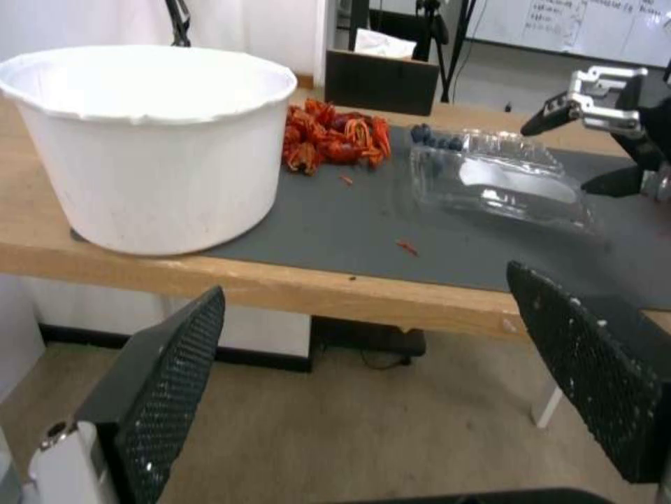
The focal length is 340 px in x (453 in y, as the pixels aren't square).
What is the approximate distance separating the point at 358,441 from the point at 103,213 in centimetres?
96.3

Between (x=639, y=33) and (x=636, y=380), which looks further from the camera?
(x=639, y=33)

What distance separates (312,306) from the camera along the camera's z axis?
274 mm

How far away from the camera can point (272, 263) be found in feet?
0.92

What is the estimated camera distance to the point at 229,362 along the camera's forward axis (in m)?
1.22

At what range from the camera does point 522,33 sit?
2.44 meters

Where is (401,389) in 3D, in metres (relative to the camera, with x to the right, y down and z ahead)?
(0.242, 0.352, 1.216)

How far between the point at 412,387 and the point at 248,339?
0.60 meters

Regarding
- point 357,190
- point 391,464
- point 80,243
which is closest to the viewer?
point 80,243

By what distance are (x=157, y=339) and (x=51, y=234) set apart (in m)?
0.27

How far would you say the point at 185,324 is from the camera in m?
0.09

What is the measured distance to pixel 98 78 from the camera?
32.9 centimetres

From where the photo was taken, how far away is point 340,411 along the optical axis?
113.0cm

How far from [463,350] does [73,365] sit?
1463mm

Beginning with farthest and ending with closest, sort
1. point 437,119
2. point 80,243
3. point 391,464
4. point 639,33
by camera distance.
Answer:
1. point 639,33
2. point 391,464
3. point 437,119
4. point 80,243

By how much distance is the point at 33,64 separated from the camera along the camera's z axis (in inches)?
10.52

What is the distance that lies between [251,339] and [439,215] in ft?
3.13

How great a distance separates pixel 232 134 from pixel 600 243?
0.39 metres

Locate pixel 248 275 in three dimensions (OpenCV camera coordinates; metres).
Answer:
(-0.067, 0.010, 0.267)

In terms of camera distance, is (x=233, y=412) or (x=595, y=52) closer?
(x=233, y=412)

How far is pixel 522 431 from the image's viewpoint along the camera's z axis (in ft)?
3.78

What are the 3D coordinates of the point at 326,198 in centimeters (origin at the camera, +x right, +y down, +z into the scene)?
(-0.8, -4.9, 37.3)

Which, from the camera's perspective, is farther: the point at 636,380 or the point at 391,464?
the point at 391,464
